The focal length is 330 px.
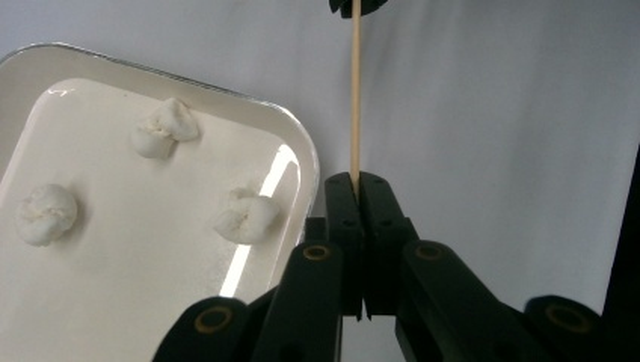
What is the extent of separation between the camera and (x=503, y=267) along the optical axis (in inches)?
5.37

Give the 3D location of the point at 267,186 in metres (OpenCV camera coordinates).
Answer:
(-0.023, 0.002, 0.144)

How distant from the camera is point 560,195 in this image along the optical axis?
0.453 feet

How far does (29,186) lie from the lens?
14.9 cm

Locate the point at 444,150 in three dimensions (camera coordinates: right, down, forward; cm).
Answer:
(5.4, -1.4, 14.3)

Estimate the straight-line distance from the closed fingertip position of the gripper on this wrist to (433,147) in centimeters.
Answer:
5.5

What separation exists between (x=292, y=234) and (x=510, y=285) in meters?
0.094

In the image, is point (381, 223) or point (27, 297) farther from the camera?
point (27, 297)

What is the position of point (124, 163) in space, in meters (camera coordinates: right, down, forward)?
(-0.089, -0.008, 0.148)

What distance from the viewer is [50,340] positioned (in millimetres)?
142

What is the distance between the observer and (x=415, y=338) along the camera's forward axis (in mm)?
67

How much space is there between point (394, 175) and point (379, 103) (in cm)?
3.3

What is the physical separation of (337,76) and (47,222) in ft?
0.447

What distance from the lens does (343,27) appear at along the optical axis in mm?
153

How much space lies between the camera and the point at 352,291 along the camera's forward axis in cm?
7.7

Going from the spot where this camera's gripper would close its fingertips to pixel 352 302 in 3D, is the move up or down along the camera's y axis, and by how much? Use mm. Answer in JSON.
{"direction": "down", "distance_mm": 21}

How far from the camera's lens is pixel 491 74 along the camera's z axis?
5.74 inches

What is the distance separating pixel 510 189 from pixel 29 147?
21.8 cm

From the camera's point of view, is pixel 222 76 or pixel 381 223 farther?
pixel 222 76

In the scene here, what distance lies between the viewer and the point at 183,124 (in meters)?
0.139

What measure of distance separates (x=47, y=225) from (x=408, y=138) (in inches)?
6.09

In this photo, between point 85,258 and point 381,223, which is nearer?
point 381,223

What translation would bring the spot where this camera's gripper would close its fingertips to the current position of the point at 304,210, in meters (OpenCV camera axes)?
(-0.016, 0.005, 0.022)

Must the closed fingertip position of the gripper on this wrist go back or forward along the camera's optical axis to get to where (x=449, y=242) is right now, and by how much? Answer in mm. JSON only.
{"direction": "forward", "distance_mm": 26}

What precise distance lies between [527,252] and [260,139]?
0.406 ft
